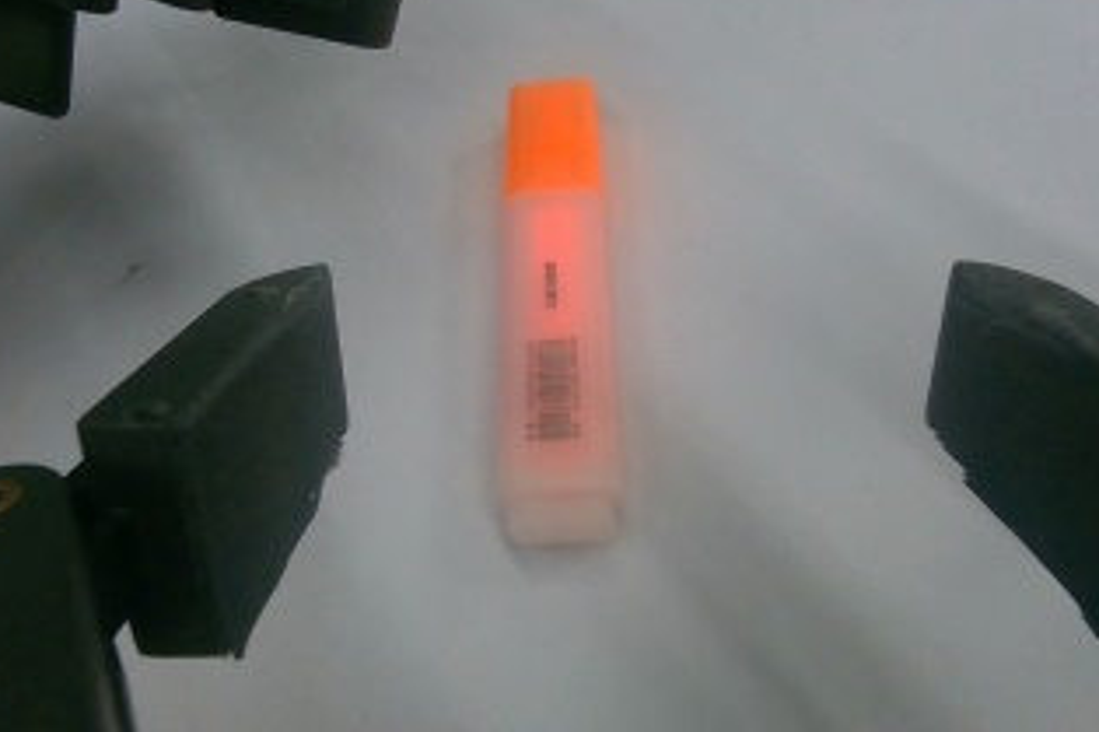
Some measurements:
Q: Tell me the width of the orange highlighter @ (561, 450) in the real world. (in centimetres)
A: 2.2 centimetres
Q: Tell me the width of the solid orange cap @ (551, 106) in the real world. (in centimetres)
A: 2.2 centimetres
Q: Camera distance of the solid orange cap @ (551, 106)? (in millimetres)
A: 198 millimetres
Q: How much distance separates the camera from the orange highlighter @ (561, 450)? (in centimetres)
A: 14.7 centimetres
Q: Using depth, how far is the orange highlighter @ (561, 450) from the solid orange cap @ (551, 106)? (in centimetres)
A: 9.5 centimetres
